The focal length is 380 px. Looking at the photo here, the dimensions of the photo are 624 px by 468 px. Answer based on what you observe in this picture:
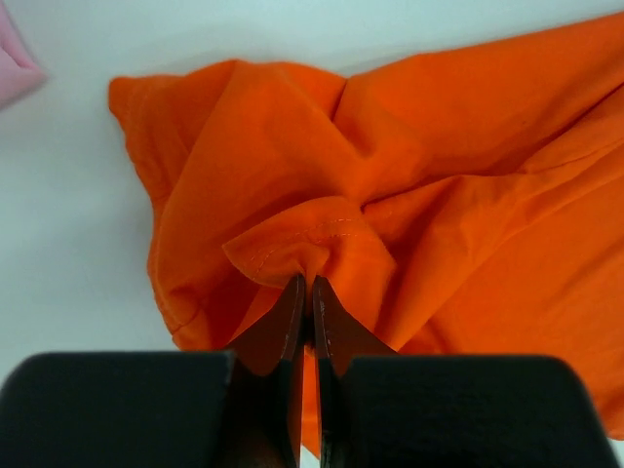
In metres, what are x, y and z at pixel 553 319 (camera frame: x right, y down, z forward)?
(0.147, 0.049, 0.233)

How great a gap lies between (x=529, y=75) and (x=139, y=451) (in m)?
0.234

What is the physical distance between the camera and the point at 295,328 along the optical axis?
0.094m

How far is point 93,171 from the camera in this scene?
0.192 metres

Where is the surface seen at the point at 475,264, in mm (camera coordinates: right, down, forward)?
(85, 13, 202)

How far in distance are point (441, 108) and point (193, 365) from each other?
0.641ft

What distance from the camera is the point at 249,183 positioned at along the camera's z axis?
16.8 centimetres

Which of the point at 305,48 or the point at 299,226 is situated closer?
the point at 299,226

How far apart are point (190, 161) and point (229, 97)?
0.106ft

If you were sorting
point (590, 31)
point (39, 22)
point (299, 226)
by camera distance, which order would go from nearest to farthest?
point (299, 226), point (39, 22), point (590, 31)

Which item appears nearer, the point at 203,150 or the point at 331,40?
the point at 203,150

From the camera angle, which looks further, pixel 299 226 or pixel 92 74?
pixel 92 74

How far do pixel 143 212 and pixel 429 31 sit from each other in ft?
0.576

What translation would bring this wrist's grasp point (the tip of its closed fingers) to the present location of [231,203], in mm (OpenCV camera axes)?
(-35, -33, 19)

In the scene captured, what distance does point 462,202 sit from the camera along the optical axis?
0.192m

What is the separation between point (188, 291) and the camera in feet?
0.561

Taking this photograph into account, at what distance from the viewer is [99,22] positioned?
180mm

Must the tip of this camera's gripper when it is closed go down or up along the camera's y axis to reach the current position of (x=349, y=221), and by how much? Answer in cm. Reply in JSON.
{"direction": "up", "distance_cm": 2.5}

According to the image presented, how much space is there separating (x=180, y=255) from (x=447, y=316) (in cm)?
15.1

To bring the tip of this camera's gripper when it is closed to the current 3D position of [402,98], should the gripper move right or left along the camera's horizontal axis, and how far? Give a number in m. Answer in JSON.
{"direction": "right", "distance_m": 0.045}

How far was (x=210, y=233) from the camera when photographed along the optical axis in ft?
0.553

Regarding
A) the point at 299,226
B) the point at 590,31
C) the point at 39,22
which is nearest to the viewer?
the point at 299,226

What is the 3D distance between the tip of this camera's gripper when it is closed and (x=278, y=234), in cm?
2.3

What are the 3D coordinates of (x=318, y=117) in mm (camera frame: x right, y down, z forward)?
(2, -53, 165)

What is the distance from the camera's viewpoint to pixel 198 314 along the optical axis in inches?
6.79

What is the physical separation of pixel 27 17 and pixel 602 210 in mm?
319

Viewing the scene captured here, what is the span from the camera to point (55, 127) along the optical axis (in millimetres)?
186
